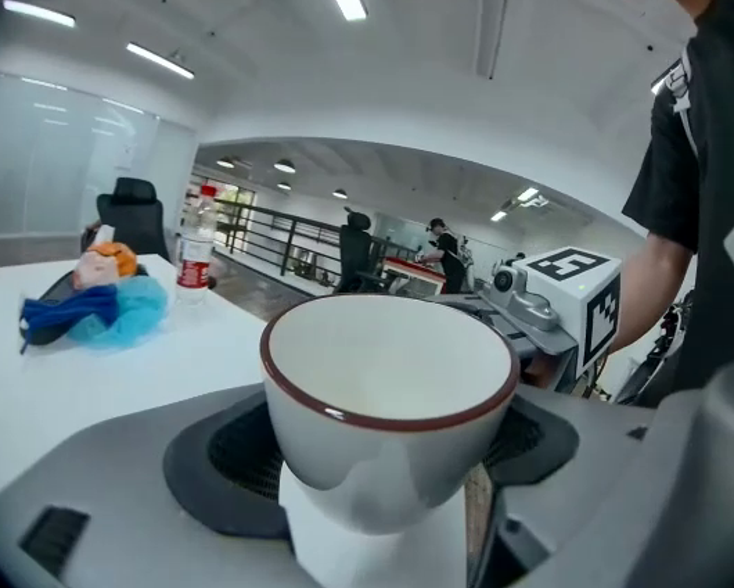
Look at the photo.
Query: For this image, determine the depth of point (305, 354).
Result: 6.6 cm
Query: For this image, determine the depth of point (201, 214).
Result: 32.2 cm
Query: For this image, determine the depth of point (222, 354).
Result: 27.7 cm
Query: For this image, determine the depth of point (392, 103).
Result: 205.1 cm
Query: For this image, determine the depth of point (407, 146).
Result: 212.1 cm
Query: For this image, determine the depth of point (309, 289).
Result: 289.0 cm
